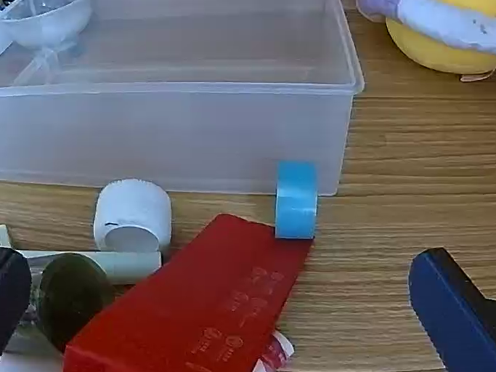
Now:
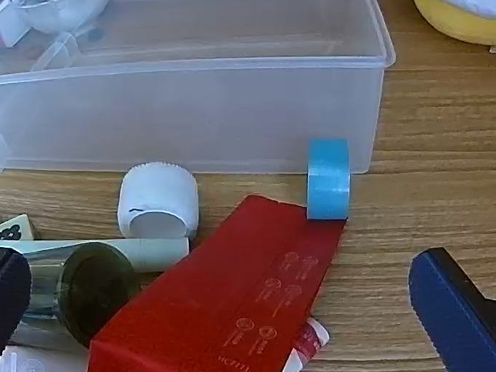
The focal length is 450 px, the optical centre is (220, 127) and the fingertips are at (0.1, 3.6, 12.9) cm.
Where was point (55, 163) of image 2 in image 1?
[33, 176]
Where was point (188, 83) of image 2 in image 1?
[163, 104]
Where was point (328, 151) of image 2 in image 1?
[296, 174]
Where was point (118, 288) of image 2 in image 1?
[92, 297]
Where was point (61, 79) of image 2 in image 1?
[41, 95]
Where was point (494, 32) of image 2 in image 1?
[464, 61]
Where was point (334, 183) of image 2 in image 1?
[302, 204]
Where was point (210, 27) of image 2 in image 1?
[188, 49]
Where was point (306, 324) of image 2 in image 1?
[271, 336]
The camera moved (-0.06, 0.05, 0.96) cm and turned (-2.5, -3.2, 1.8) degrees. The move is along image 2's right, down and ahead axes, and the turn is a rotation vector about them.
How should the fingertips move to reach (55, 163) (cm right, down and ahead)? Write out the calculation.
Same point in image 1: (33, 176)
Lens distortion: too large to triangulate
Depth by eye ≈ 26.3 cm
Right of the camera ≈ -10.1 cm
Down from the camera ≈ 2.2 cm
From the fingertips = (right, down, depth) - fingertips = (-10.1, 2.2, 26.3) - (0.1, 3.6, 12.9) = (-10.2, -1.4, 13.4) cm
Between the fingers? no
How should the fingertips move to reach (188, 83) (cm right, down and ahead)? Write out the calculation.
Same point in image 1: (163, 104)
Lens distortion: small
Without the rotation = (163, 104) rotated by (2.5, 3.2, -1.8) degrees = (187, 86)
Shift in y = 86 - 83 = 3 px, too small to triangulate
Depth by eye ≈ 20.4 cm
Right of the camera = (x - centre x) * depth / focal length = (188 - 220) * 20.4 / 450 = -1.5 cm
Down from the camera = (y - centre y) * depth / focal length = (83 - 127) * 20.4 / 450 = -2.0 cm
From the fingertips = (right, down, depth) - fingertips = (-1.5, -2.0, 20.4) - (0.1, 3.6, 12.9) = (-1.6, -5.6, 7.5) cm
Between the fingers? no
